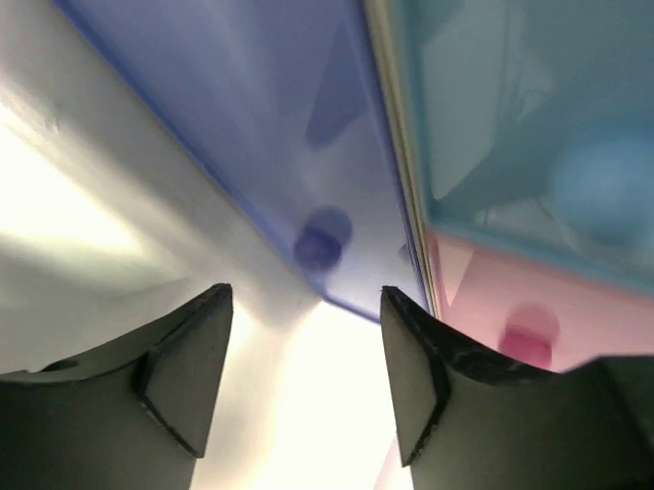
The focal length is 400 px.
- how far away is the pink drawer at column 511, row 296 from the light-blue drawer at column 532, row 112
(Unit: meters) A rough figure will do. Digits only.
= 0.08
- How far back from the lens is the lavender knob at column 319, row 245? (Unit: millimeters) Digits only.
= 161
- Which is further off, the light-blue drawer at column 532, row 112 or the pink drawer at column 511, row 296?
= pink drawer
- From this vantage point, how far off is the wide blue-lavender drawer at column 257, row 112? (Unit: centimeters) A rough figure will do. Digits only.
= 10
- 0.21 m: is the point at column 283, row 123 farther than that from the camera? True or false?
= false
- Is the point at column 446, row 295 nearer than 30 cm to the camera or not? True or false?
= true
